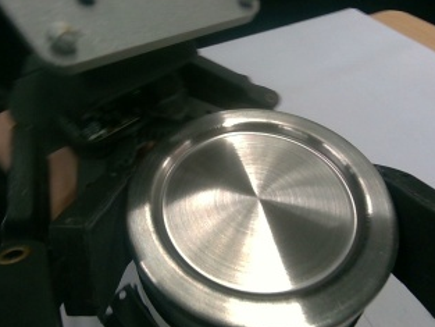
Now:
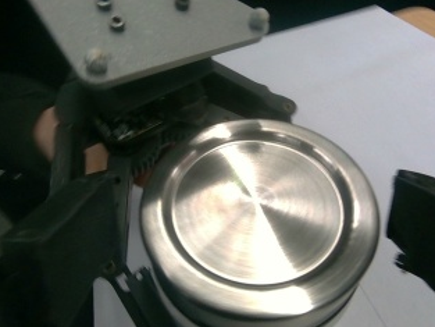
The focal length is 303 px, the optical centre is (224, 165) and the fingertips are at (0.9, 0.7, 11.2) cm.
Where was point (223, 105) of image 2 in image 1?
[203, 98]
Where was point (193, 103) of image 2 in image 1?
[172, 96]
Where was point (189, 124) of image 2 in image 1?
[169, 120]
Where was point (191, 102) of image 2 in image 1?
[169, 95]
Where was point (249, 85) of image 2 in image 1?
[229, 76]
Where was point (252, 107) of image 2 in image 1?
[234, 100]
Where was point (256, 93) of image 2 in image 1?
[237, 84]
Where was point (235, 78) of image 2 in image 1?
[214, 69]
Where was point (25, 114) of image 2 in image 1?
out of view
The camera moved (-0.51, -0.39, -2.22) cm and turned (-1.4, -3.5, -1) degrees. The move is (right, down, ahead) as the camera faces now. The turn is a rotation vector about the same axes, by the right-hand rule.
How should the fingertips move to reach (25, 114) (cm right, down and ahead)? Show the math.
Match in image 1: out of view, so can't triangulate
Estimated depth ~ 22.2 cm
Right of the camera = (x - centre x) * depth / focal length = (25 - 224) * 22.2 / 303 = -14.6 cm
Down from the camera = (y - centre y) * depth / focal length = (114 - 165) * 22.2 / 303 = -3.7 cm
Offset = (right, down, depth) - fingertips = (-14.6, -3.7, 22.2) - (0.9, 0.7, 11.2) = (-15.5, -4.4, 11.0) cm
Between the fingers? no
